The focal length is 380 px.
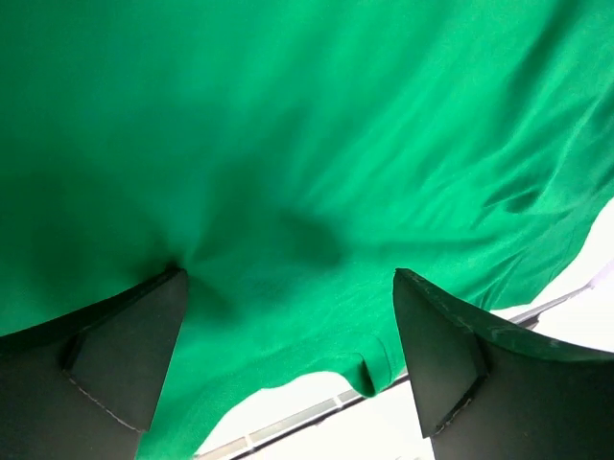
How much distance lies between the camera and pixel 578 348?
0.232 ft

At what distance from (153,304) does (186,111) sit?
0.06m

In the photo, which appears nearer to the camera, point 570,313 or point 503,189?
point 503,189

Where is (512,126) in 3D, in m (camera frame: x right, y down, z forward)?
(0.108, -0.056, 0.191)

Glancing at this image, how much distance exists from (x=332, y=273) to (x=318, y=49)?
0.11 metres

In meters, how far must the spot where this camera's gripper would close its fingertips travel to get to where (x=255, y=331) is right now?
0.06

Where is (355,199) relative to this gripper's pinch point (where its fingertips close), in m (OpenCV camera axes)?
(0.029, -0.032, 0.021)

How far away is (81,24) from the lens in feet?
0.27

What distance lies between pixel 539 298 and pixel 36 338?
557mm

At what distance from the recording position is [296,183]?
5.78 inches

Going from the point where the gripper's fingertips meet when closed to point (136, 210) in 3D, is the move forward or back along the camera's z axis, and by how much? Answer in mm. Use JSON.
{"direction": "back", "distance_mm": 29}

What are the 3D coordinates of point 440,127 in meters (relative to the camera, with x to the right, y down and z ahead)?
(0.063, -0.048, 0.169)

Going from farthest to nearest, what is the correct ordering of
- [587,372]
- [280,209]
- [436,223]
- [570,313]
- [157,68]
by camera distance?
1. [570,313]
2. [436,223]
3. [280,209]
4. [157,68]
5. [587,372]

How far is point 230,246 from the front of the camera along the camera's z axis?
0.15m

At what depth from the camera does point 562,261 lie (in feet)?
1.32

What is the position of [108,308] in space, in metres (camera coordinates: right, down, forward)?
(-0.051, 0.020, 0.099)

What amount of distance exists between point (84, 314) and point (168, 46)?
2.81 inches

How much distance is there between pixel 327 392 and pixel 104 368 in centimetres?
26.8

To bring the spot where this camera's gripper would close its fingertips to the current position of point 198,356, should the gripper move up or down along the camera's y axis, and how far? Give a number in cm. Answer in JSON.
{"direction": "down", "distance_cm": 4.3}

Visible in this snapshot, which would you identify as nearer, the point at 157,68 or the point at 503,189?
the point at 157,68

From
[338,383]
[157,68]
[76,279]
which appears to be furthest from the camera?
[338,383]

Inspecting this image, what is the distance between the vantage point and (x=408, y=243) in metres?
0.22

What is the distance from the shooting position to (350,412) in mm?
360

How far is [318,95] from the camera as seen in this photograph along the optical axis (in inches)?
4.93

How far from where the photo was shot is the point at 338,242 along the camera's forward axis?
0.606 ft

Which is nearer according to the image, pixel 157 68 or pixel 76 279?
pixel 157 68
